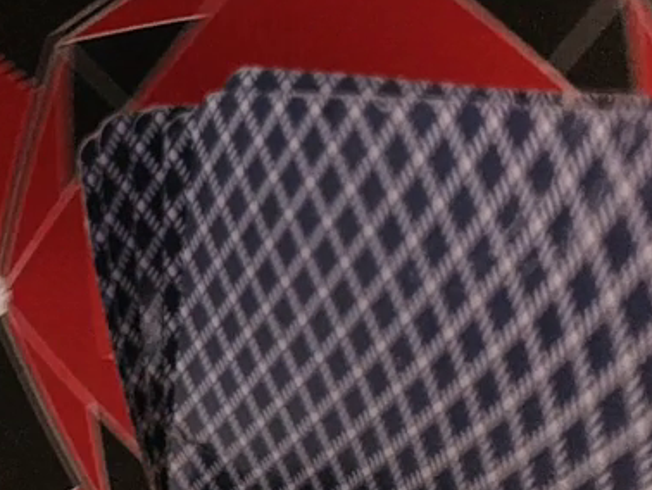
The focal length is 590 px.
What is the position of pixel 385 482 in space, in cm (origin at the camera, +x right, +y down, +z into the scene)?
(0.7, 2.8, 6.6)

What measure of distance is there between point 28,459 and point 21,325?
0.065 m

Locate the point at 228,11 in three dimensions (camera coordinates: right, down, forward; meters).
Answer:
(-0.034, -0.081, 0.191)

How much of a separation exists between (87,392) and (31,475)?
62 mm

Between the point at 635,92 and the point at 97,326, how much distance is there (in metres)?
0.211

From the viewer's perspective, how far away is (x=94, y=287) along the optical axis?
8.43 inches

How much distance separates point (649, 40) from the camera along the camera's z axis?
16.5cm

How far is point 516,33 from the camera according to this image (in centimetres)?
17.4

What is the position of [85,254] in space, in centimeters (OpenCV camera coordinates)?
(-9.2, 0.5, 21.3)

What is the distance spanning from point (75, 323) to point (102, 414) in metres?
0.039

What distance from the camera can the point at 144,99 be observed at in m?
0.201

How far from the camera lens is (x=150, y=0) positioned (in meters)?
0.196

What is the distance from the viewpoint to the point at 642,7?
0.164 meters

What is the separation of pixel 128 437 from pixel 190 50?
0.497 ft

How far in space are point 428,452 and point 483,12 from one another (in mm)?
154

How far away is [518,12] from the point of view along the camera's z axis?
173mm

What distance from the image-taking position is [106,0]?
0.200m

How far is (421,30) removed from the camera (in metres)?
0.180
